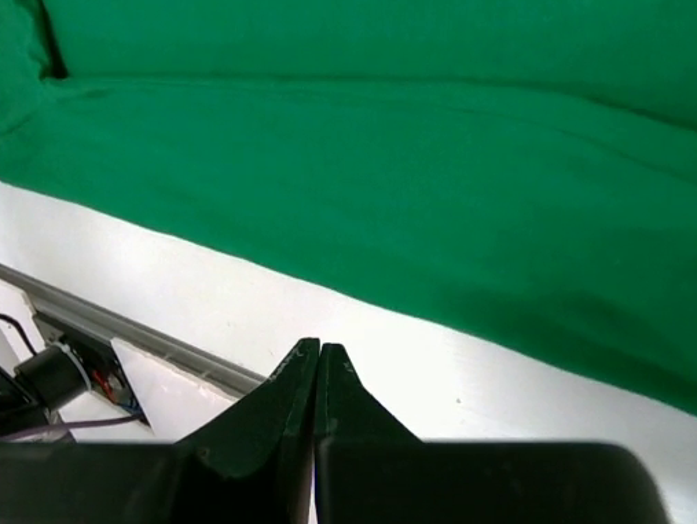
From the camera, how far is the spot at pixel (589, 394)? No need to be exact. Around 20 cm.
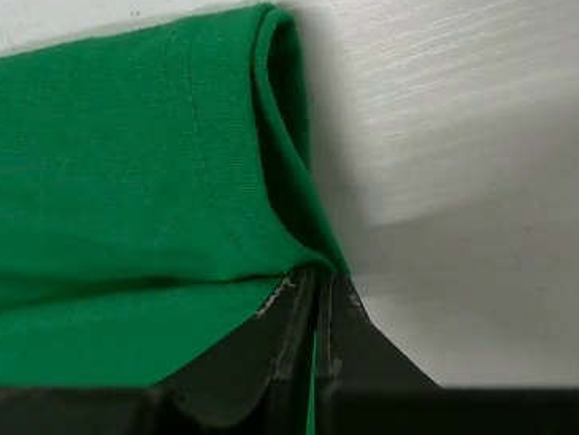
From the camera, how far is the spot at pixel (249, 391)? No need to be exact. Around 8 cm.
